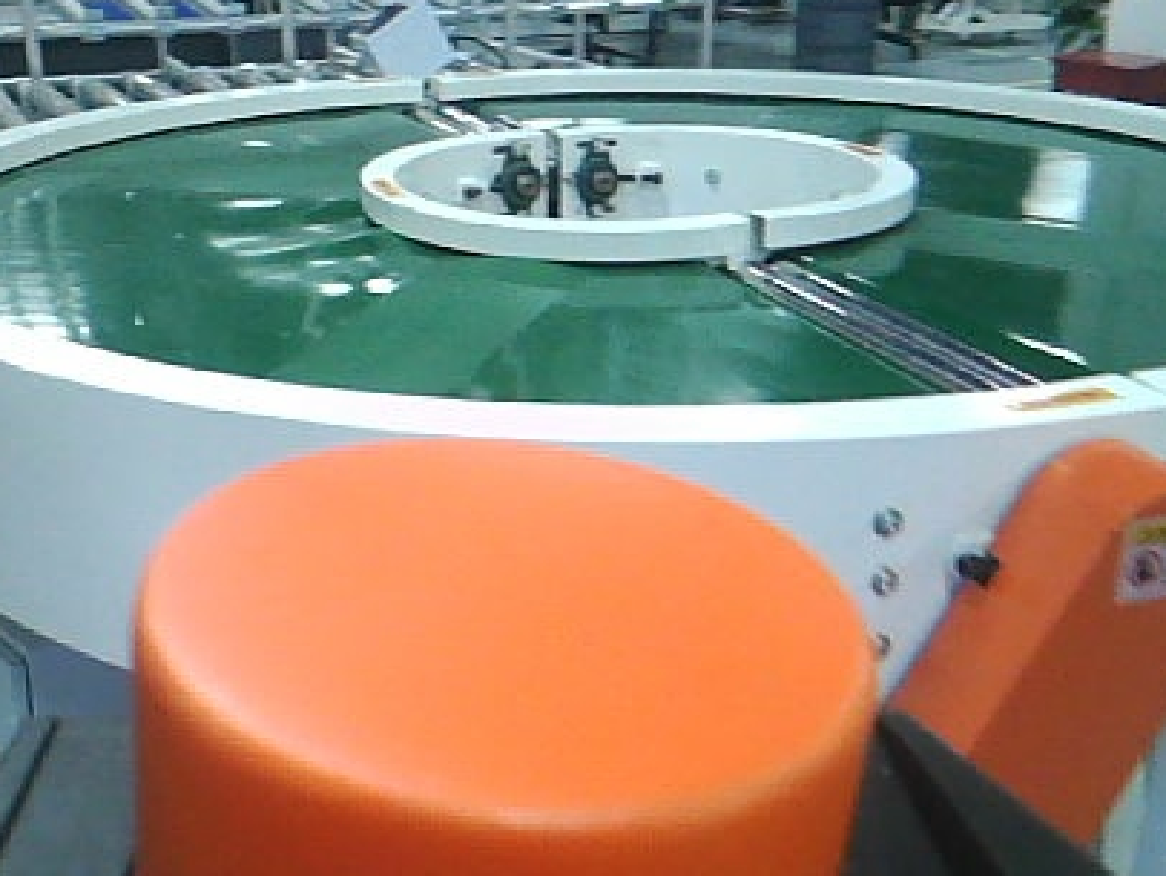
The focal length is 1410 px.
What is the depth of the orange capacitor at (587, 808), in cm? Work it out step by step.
Real span ≈ 4.3 cm
Opposite edges: (139, 808), (851, 808)
Span in pixels = 851 − 139 = 712 px
Depth = focal length × real span ÷ span in pixels = 1410 × 4.3 ÷ 712 = 8.5 cm
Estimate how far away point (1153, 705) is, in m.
0.872
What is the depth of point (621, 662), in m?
0.085
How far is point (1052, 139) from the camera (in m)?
1.974
